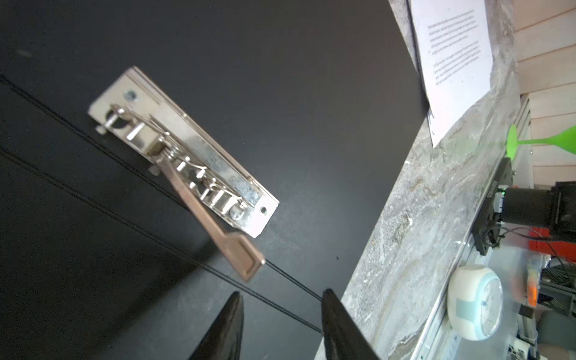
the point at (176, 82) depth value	10.1 centimetres
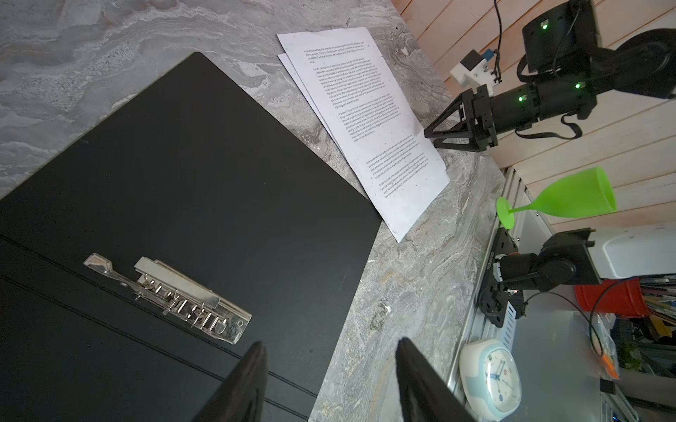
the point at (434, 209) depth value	43.0 centimetres
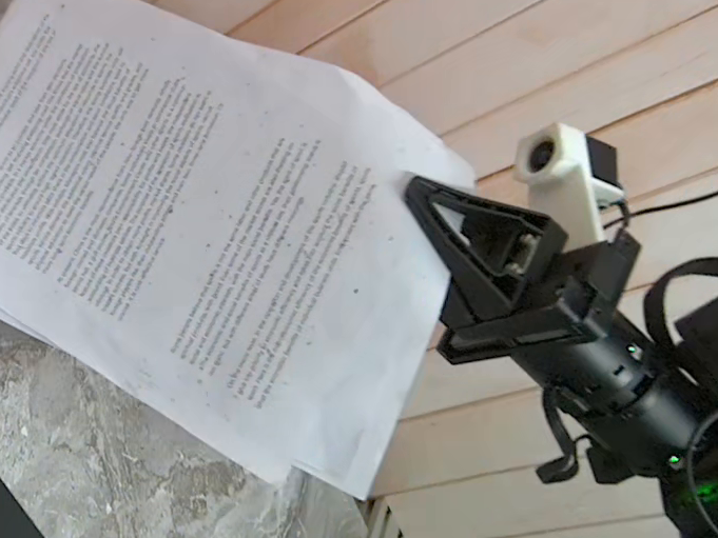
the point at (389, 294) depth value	42.4 centimetres
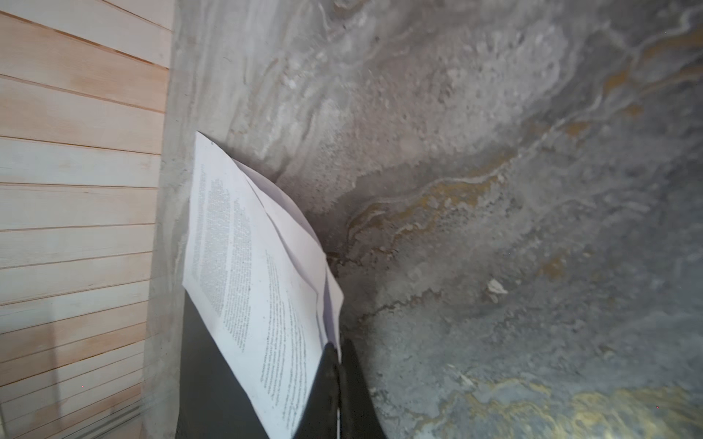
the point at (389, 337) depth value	14.0 centimetres
